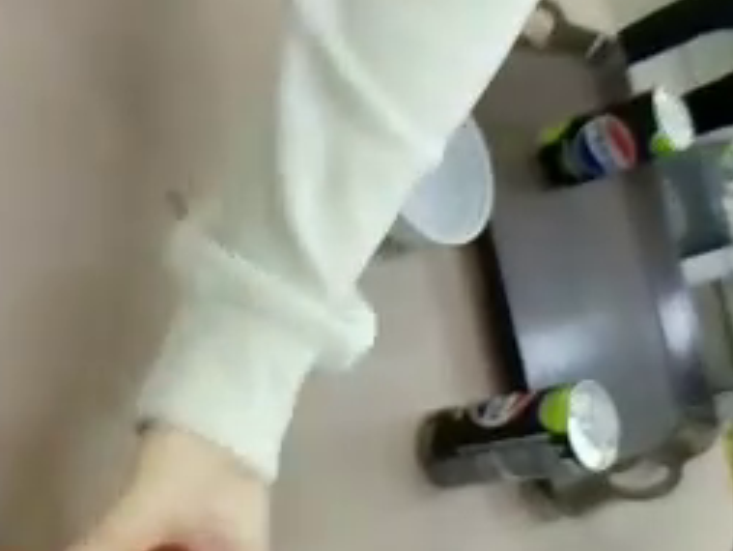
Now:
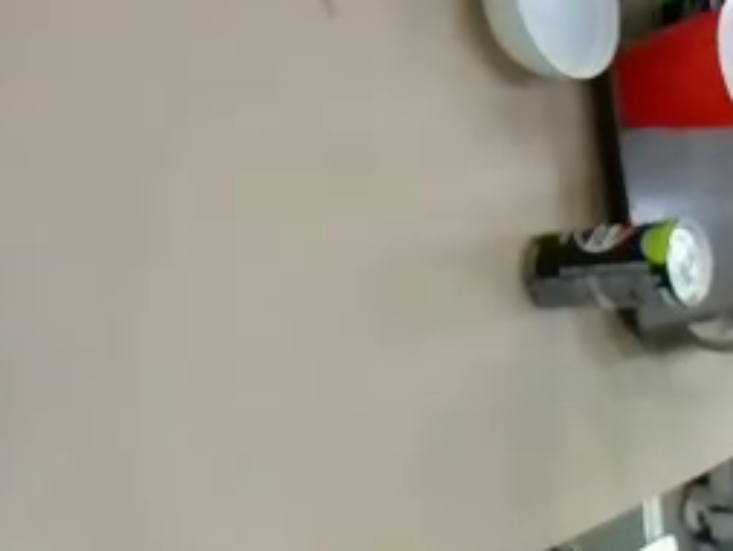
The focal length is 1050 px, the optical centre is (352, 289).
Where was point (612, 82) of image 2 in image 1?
[494, 241]
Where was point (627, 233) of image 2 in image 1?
[524, 402]
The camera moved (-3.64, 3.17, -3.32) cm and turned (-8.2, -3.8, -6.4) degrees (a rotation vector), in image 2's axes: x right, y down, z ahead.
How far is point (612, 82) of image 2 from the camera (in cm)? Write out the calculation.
Match in image 1: (494, 241)
Lens distortion: too large to triangulate
Depth by eye ~ 86.0 cm
